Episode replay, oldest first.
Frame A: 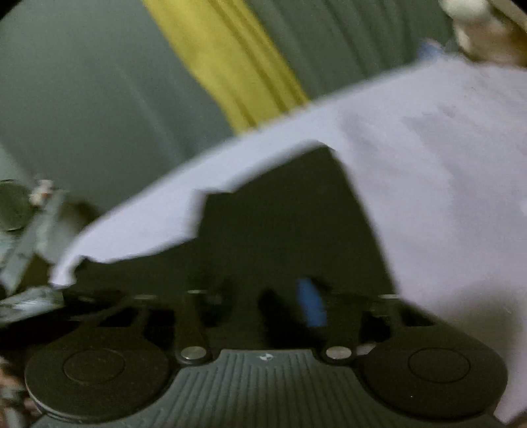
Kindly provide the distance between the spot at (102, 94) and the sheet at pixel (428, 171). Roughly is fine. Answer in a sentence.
Going straight from the spot at (102, 94) to the sheet at pixel (428, 171) covers 138 centimetres.
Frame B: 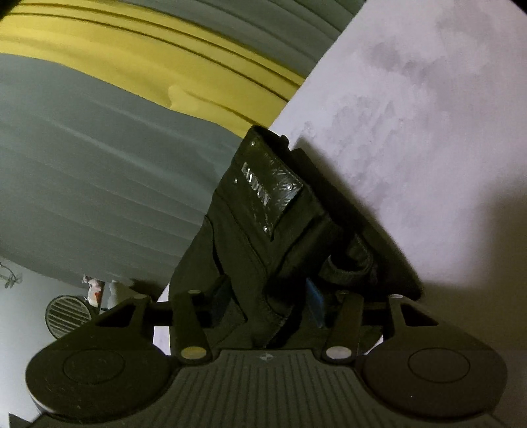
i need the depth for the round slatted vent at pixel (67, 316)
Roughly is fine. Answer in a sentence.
The picture puts the round slatted vent at pixel (67, 316) at a depth of 150 centimetres.
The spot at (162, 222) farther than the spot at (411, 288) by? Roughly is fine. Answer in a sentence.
The camera's distance to the spot at (162, 222) is greater than its distance to the spot at (411, 288) by 117 centimetres.
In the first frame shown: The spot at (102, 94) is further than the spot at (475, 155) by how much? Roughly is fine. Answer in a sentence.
With the spot at (475, 155) set to zero depth, the spot at (102, 94) sits at 76 centimetres.
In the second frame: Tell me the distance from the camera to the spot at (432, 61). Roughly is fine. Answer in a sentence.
The distance between the lens and the spot at (432, 61) is 15 centimetres.
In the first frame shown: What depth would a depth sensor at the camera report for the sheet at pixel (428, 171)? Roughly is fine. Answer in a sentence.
From where the picture was taken, the sheet at pixel (428, 171) is about 19 centimetres away.
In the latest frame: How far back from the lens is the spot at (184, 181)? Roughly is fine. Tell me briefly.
The depth of the spot at (184, 181) is 113 centimetres.
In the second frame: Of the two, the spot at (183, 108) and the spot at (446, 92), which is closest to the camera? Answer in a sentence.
Of the spot at (183, 108) and the spot at (446, 92), the camera is closer to the spot at (446, 92).
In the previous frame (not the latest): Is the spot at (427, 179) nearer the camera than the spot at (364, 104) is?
Yes.
